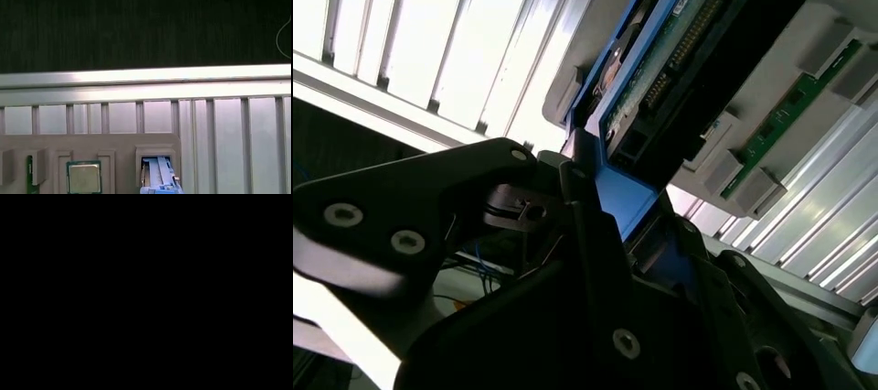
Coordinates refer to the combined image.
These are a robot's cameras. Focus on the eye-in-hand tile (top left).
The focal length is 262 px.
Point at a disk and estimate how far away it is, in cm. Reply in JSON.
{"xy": [159, 171], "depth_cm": 20.7}
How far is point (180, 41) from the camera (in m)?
1.124
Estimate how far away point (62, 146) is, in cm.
28.6
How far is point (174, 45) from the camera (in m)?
1.123
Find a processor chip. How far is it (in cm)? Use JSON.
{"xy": [84, 179], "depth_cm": 27.4}
